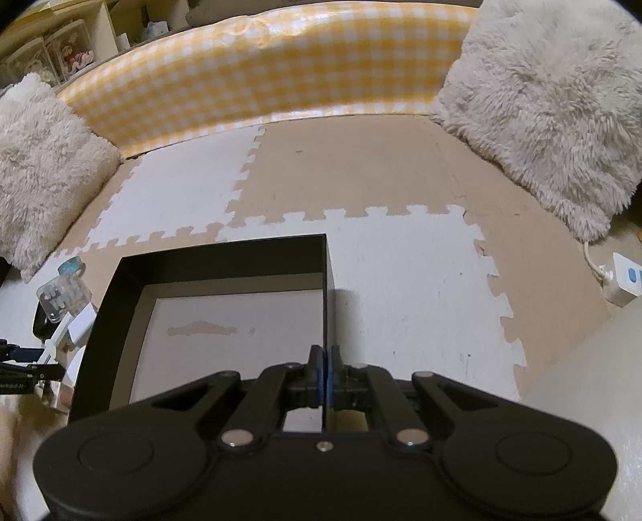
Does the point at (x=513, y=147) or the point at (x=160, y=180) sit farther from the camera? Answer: The point at (x=160, y=180)
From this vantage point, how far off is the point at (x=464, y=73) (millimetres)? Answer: 346 millimeters
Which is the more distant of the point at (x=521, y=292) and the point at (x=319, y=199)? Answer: The point at (x=319, y=199)
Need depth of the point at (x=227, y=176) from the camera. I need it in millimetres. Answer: 418 millimeters
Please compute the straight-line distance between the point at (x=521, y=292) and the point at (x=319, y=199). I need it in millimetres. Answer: 251 millimeters
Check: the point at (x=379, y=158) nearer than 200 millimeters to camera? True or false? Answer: False
